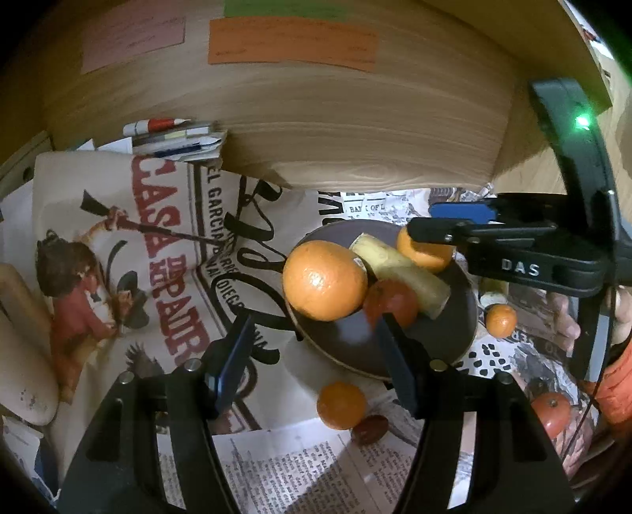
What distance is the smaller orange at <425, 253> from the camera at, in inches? 8.6 inches.
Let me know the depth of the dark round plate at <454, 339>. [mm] 180 millimetres.
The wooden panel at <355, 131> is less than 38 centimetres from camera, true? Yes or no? Yes.
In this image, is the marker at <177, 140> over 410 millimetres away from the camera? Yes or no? No.
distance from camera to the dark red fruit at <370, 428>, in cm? 12.4 centimetres.
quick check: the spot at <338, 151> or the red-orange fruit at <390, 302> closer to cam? The red-orange fruit at <390, 302>.
